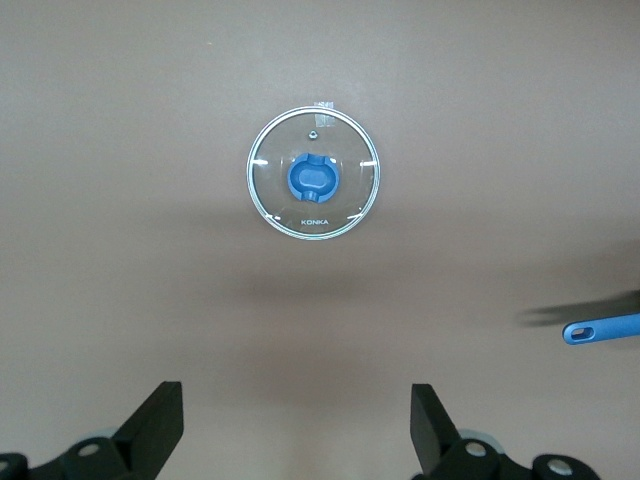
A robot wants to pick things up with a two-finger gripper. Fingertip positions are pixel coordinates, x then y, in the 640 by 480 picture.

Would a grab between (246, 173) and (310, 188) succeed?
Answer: No

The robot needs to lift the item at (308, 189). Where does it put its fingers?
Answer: [[280, 183], [346, 170]]

